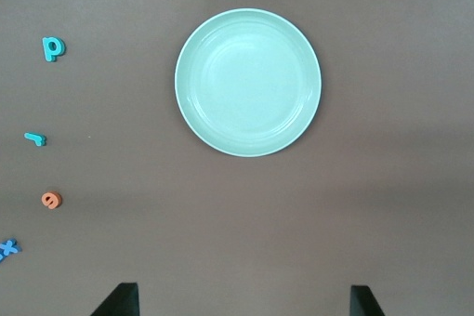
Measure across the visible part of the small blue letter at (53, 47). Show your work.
Physical size ≈ 3.1 cm
Edge pixels: (53, 37), (53, 60)
Size in the image = 60 − 37 = 23 px
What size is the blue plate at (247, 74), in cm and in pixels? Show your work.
Physical size ≈ 19.8 cm
Edge pixels: (247, 8), (247, 156)
Size in the image = 156 − 8 = 148 px
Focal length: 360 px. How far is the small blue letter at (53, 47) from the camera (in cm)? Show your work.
Depth = focal length × physical size / size in the image = 360 × 3.1 / 23 = 48.5 cm
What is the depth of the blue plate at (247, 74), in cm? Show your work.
Depth = focal length × physical size / size in the image = 360 × 19.8 / 148 = 48.2 cm
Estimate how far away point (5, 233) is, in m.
0.58
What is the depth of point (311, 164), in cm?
54.5
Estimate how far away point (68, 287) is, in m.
0.61
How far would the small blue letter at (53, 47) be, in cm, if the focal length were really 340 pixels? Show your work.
Depth = focal length × physical size / size in the image = 340 × 3.1 / 23 = 45.8 cm
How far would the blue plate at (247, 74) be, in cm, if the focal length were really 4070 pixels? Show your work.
Depth = focal length × physical size / size in the image = 4070 × 19.8 / 148 = 544.5 cm
